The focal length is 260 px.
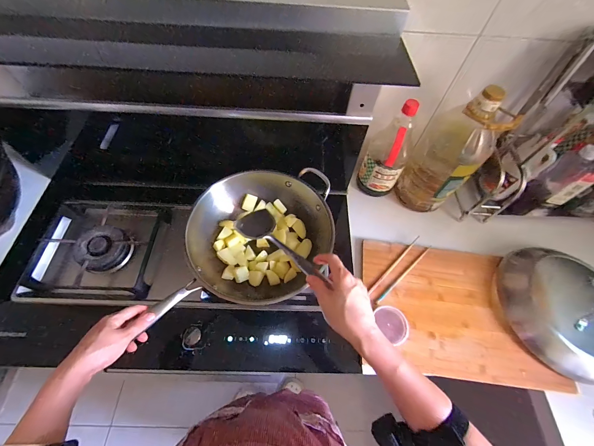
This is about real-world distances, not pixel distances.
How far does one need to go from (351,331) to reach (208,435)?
25.5 cm

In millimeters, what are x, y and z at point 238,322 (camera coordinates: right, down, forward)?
(-137, 232, 616)

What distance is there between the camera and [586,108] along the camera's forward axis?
1.689 ft

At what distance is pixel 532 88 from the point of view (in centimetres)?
61.7

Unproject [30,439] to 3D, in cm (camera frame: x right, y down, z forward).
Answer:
(-31.3, 25.5, 31.1)

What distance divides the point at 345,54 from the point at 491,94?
29.7 cm

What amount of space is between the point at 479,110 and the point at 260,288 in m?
0.597

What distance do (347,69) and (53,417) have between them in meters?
0.702

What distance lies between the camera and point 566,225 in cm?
84.9

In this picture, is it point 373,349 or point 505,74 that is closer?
point 373,349

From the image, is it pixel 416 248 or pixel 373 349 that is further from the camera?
pixel 416 248

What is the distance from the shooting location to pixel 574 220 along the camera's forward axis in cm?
83.4

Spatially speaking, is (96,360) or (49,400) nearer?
(49,400)

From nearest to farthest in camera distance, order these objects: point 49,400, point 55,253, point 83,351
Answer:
point 49,400 < point 83,351 < point 55,253

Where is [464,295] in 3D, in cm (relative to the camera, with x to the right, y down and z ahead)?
(42.0, 18.2, 66.1)

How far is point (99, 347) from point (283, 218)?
43.2cm

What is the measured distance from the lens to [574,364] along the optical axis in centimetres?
59.5

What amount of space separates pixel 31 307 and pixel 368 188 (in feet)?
3.371

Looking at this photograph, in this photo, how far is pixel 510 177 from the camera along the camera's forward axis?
2.300 feet

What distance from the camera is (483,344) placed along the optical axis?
60.3 cm

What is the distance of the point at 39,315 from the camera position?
0.774m

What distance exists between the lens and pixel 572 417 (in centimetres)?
59.1

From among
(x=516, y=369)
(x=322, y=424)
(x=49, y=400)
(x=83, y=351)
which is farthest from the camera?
(x=516, y=369)
